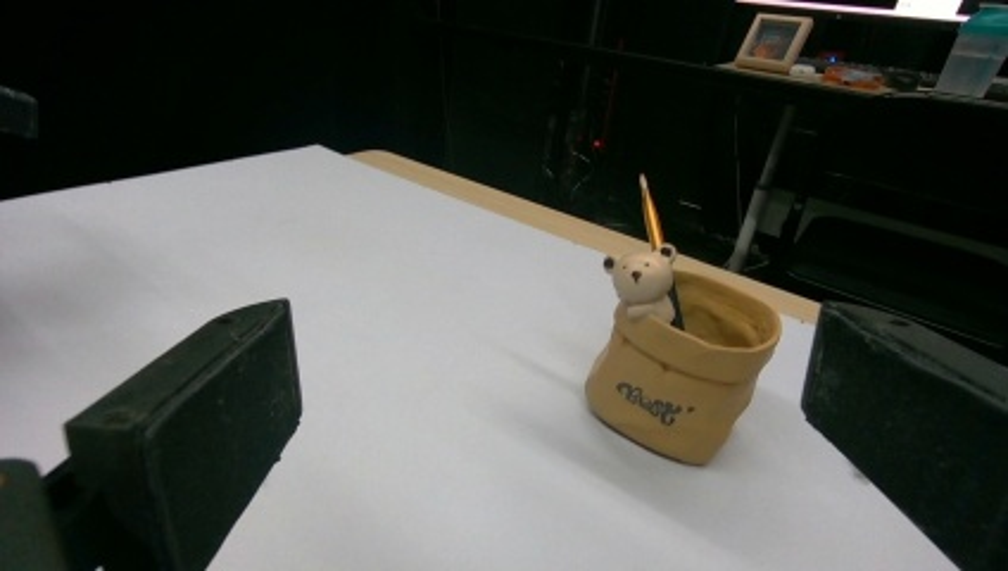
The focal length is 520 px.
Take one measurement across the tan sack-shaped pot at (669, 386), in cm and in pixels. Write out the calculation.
Physical span ~ 9.6 cm
Edge pixels: (641, 444), (717, 283)
Apparent span = sqrt((717 - 641)**2 + (444 - 283)**2) = 178 px
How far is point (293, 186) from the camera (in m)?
0.555
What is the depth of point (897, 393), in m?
0.071
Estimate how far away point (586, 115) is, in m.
2.065
